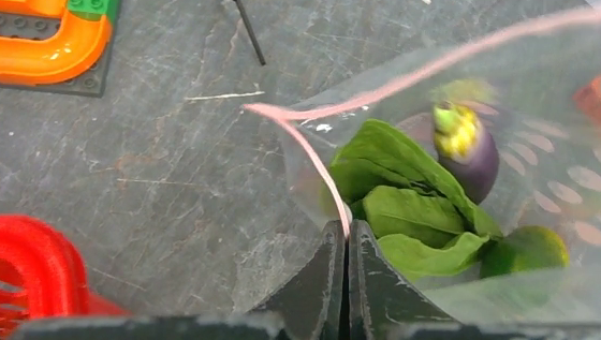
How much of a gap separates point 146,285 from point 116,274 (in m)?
0.025

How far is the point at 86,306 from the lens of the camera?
15.6cm

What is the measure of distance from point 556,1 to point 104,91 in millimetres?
475

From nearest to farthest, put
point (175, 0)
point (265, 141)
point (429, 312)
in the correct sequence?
point (429, 312), point (265, 141), point (175, 0)

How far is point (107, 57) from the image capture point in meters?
0.423

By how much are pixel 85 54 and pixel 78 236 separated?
14.7cm

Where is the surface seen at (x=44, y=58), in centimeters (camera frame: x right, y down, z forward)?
(-20.4, -9.0, 39.8)

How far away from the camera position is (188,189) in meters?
0.401

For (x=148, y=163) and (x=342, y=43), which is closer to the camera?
(x=148, y=163)

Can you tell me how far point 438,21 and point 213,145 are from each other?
0.854 ft

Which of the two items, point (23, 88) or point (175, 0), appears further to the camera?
point (175, 0)

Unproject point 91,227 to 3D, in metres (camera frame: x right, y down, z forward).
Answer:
(-0.164, 0.046, 0.387)

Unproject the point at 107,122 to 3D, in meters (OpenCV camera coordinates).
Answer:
(-0.161, -0.040, 0.412)

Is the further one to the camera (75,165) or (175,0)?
(175,0)

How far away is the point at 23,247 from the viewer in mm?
149

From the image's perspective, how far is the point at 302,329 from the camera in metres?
0.071

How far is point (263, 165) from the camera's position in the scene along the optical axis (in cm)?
41.2

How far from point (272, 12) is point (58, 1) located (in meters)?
0.179

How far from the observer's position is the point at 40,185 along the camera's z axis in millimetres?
394

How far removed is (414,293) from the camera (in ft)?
0.285

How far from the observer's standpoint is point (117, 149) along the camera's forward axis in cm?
40.6

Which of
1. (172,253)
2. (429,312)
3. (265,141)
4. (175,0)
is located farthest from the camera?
(175,0)

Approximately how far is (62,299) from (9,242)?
0.93 inches
